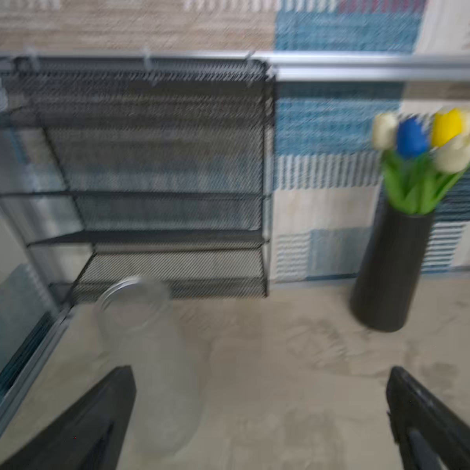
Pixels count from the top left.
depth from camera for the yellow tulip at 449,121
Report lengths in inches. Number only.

12.3

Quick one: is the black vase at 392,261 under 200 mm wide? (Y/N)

Y.

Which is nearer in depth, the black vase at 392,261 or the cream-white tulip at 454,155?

cream-white tulip

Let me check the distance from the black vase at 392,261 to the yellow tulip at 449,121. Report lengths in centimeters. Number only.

18.7

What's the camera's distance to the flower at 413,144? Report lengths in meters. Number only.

0.300

